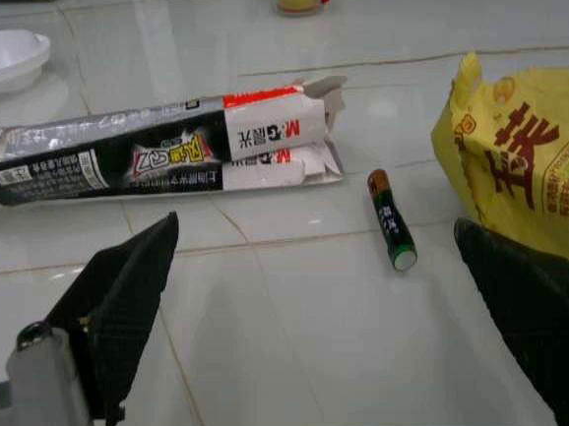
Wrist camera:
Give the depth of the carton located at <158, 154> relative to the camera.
approximately 15.3 centimeters
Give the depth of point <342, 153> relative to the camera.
approximately 18.4 centimeters
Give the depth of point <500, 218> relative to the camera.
approximately 12.2 centimeters
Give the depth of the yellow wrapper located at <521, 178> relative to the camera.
approximately 11.3 centimeters
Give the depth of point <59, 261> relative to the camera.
approximately 14.7 centimeters
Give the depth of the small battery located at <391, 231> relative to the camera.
approximately 13.1 centimeters
